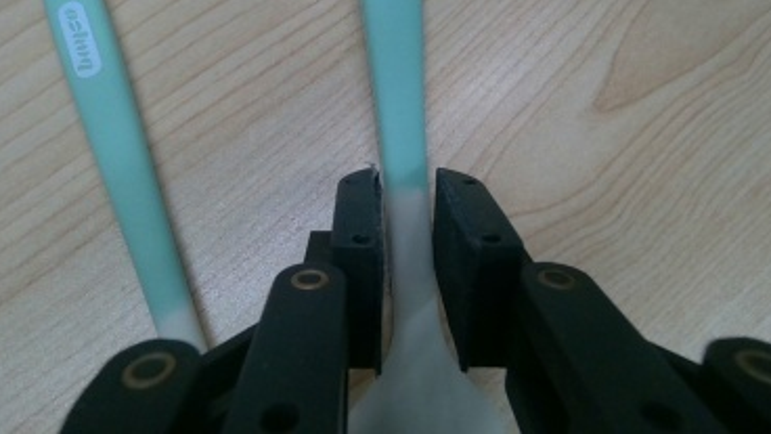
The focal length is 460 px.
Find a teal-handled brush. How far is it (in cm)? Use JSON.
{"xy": [78, 19], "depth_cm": 12.1}
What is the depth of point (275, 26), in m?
0.129
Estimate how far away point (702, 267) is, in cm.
11.1
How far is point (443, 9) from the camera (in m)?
0.131
